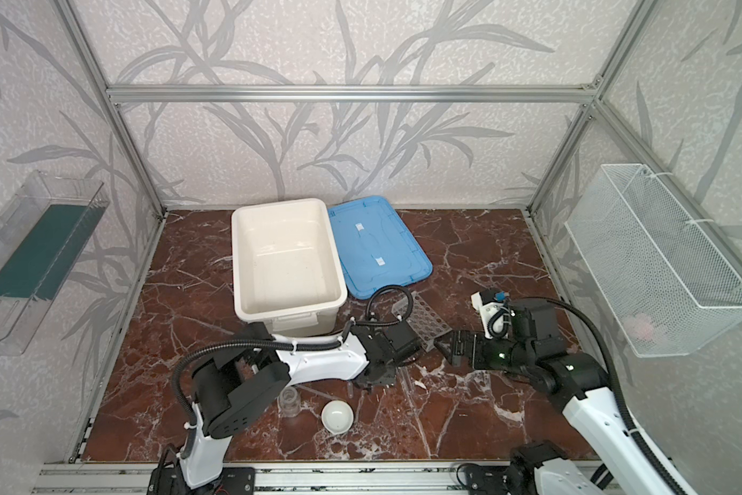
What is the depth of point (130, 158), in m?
1.083
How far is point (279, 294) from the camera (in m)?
1.044
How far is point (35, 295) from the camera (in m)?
0.597
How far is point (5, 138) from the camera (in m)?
0.694
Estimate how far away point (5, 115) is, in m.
0.692
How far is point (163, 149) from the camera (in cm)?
110.8
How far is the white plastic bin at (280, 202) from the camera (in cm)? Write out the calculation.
Edges: (234, 206), (326, 199)
True size ~ 23.3 cm
Size in the image = sqrt((326 - 234)**2 + (206 - 199)**2) = 92 px
Focal length ~ 390 px
Depth = focal length * true size / size in the image = 390 * 23.3 / 92 = 98.8 cm
